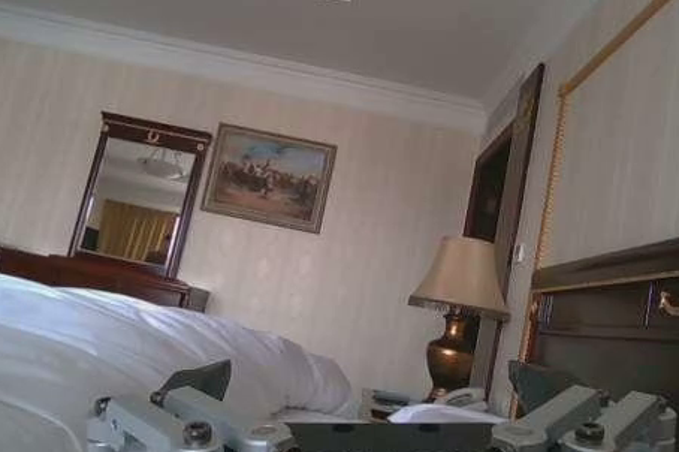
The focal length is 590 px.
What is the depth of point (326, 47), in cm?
358.0
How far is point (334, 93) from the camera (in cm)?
391.8
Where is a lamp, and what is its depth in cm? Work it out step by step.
Position in the image: (461, 286)
Opposite edges: (444, 237), (471, 369)
Size in the image = sqrt((471 - 444)**2 + (369 - 237)**2) = 135 px
Real size ~ 56.3 cm
Distance from the camera = focal length * real size / size in the image = 590 * 56.3 / 135 = 246.1 cm
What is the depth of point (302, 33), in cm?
346.7
